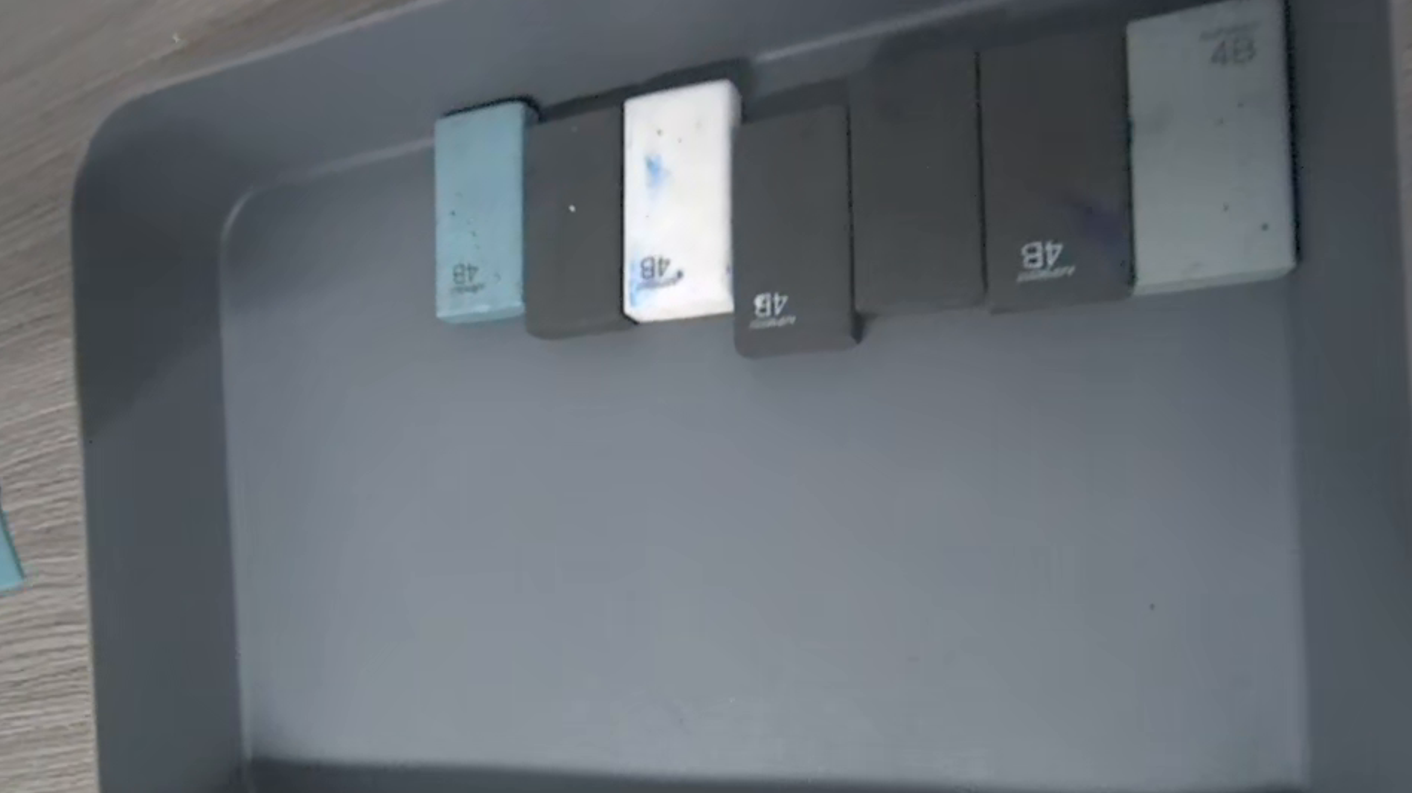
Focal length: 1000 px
(1) Teleop here, how wide is the white eraser @ 680,128 so I can set the jaws?
(A) 2.4 centimetres
(B) 1.2 centimetres
Solution: A
(2) Give the depth of the white eraser @ 680,128 relative to the camera.
(A) 21.6 centimetres
(B) 32.9 centimetres
Solution: A
